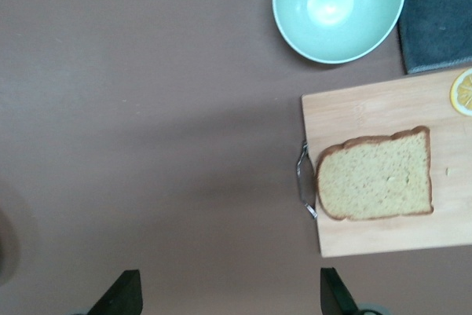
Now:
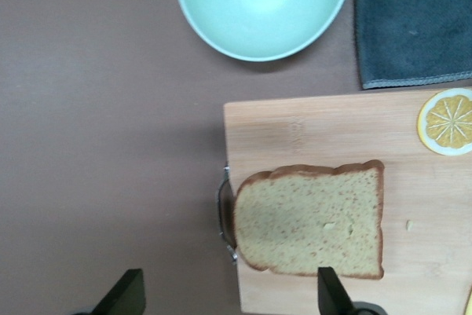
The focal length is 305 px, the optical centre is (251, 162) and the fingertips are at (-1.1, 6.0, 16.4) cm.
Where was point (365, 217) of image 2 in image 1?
[417, 169]
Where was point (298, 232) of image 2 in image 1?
[368, 187]
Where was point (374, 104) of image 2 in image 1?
[417, 85]
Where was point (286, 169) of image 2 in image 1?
[355, 140]
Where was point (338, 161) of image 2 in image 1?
[393, 130]
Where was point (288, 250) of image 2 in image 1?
[361, 201]
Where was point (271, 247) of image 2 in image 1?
[348, 201]
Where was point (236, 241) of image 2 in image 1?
[317, 201]
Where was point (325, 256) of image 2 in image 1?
[389, 202]
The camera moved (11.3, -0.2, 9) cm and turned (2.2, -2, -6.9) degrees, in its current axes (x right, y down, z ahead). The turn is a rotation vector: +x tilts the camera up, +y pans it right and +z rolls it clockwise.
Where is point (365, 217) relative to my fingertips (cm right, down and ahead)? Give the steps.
In image 1: (417, 169)
Lens distortion: small
Corrected for the turn = (417, 169) rotated by (-2.2, 2, 6.9) degrees = (429, 202)
Parallax in x = 429 − 365 = 64 px
Pixels from centre = 429 − 251 = 178 px
Depth = (focal length × move right − pixels from centre × move ahead) ÷ parallax = (305 × 11.3 − 178 × 9) ÷ 64 = (3446.5 − 1602) ÷ 64 = 1844.5 ÷ 64 = 28.8 cm
Right of the camera = (x − centre x) × depth ÷ focal length = (365 − 251) × 28.8 ÷ 305 = 10.8 cm
Down from the camera = (y − centre y) × depth ÷ focal length = (217 − 162) × 28.8 ÷ 305 = 5.2 cm
Offset = (right, down, depth) − fingertips = (10.8, 5.2, 28.8) − (-1.1, 6.0, 16.4) = (11.9, -0.8, 12.4) cm
Would the fingertips close on that exact spot? no
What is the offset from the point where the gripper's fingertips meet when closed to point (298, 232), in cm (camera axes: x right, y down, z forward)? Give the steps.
In image 1: (368, 187)
Lens distortion: small
Corrected for the turn = (368, 187) rotated by (-2.2, 2, 6.9) degrees = (376, 214)
Parallax in x = 376 − 298 = 78 px
Pixels from centre = 376 − 251 = 125 px
Depth = (focal length × move right − pixels from centre × move ahead) ÷ parallax = (305 × 11.3 − 125 × 9) ÷ 78 = (3446.5 − 1125) ÷ 78 = 2321.5 ÷ 78 = 29.8 cm
Right of the camera ≈ 4.7 cm
Down from the camera ≈ 7.0 cm
Offset = (right, down, depth) − fingertips = (4.7, 7.0, 29.8) − (-1.1, 6.0, 16.4) = (5.8, 1.0, 13.4) cm
Would the fingertips close on that exact spot? no
